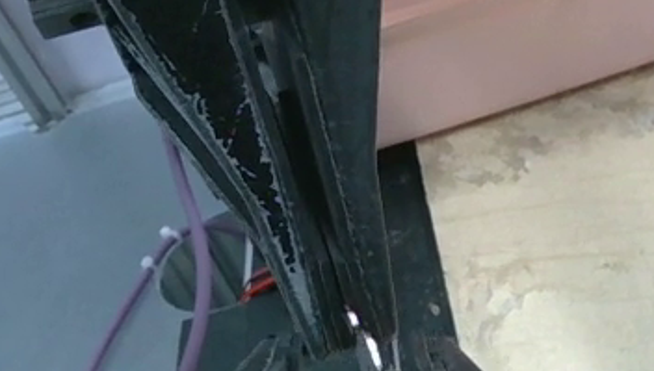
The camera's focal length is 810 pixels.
Operator: Does pixel 337,158 appear closer to the camera than pixel 513,190 in this picture?
Robot: yes
Operator: Can you tell me whether pixel 610,217 or pixel 272,102 is closer to the camera? Answer in a sentence.
Robot: The nearer to the camera, of pixel 610,217 and pixel 272,102, is pixel 272,102.
Operator: Which one is closer to the lens, pixel 36,230 or pixel 446,4, in this image? Answer in a sentence.
Robot: Looking at pixel 36,230 and pixel 446,4, the camera sits closer to pixel 446,4.
Operator: Compute the depth of pixel 17,167 in camera coordinates. Answer in a sentence.
Robot: The z-distance from the camera to pixel 17,167 is 737 mm.
